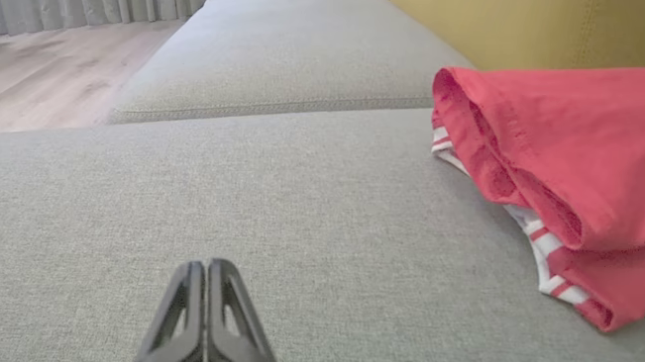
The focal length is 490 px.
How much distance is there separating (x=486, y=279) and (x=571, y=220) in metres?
0.04

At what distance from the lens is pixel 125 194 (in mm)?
313

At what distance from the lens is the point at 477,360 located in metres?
0.21

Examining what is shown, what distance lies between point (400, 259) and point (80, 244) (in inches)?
7.06

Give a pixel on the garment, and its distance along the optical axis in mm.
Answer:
(637, 177), 266 mm

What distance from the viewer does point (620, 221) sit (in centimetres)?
24.4

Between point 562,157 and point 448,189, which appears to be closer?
point 562,157

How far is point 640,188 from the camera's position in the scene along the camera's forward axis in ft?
0.86

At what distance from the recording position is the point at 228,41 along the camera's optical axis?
0.84 metres

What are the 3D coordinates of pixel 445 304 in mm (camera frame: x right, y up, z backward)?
(56, -58, -242)

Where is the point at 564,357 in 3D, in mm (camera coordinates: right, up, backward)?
(98, -74, -221)

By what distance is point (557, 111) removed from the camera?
299mm

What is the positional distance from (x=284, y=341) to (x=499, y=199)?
147 millimetres

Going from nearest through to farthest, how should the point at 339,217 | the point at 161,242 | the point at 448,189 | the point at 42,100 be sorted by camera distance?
the point at 161,242, the point at 339,217, the point at 448,189, the point at 42,100

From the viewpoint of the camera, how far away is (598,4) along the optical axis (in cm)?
62.0

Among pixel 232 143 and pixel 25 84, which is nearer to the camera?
pixel 232 143

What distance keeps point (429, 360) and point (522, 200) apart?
0.359ft

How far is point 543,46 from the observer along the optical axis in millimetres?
685
